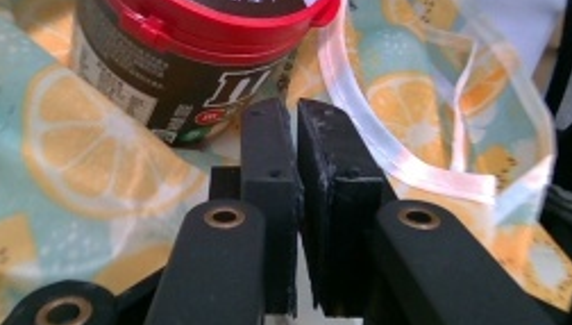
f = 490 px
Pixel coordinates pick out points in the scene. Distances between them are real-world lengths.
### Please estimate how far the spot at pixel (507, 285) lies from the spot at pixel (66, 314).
Around 5.3 cm.

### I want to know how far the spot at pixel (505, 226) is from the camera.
Around 19.8 cm.

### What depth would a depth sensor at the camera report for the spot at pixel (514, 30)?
Around 28.8 cm.

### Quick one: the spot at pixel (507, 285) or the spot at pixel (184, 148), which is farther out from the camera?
The spot at pixel (184, 148).

